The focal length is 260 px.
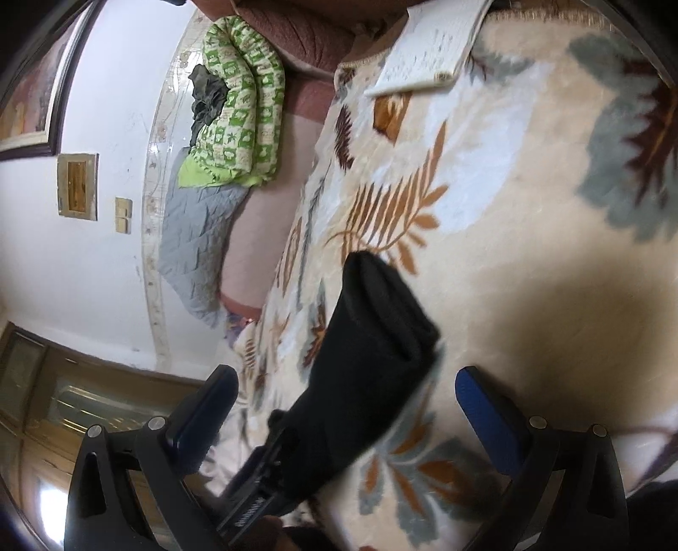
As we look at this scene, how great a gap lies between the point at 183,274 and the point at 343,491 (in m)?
0.846

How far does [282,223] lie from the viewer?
2.204 ft

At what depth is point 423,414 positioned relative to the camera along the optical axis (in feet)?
0.425

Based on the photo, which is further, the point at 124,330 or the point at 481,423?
the point at 124,330

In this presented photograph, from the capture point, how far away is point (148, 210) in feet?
2.627

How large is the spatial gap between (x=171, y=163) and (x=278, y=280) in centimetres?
65.9

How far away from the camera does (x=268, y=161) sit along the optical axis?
1.723ft

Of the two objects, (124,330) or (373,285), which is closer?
(373,285)

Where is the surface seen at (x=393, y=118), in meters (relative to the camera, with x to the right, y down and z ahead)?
(0.047, -0.170, 0.212)

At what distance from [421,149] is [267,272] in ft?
2.191

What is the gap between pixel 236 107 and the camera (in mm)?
423

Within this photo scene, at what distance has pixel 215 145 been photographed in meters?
0.474

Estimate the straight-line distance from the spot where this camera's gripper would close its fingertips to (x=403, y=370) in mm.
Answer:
30

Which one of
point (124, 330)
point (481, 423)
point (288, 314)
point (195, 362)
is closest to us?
point (481, 423)

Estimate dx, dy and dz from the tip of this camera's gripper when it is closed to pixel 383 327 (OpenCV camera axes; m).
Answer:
(0.021, -0.016, 0.019)

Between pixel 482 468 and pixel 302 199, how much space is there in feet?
1.839

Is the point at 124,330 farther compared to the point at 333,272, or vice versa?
the point at 124,330

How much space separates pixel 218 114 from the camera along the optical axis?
1.444ft

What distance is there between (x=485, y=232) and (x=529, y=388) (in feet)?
0.241

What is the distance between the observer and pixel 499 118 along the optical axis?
99 millimetres

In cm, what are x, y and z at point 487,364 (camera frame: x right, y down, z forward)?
(6.2, 3.2, 9.9)

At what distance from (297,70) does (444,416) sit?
2.281 ft

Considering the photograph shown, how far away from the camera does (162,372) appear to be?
1324 mm

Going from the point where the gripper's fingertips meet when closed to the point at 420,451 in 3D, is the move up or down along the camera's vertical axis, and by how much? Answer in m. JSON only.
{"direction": "down", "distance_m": 0.056}

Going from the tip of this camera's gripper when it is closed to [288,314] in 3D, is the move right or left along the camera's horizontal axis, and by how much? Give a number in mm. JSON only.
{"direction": "left", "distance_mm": 104}

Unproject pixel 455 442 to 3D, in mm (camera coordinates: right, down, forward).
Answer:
(55, 75, 107)

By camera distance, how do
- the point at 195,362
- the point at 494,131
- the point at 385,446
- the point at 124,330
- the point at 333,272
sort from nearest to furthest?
the point at 494,131, the point at 385,446, the point at 333,272, the point at 124,330, the point at 195,362
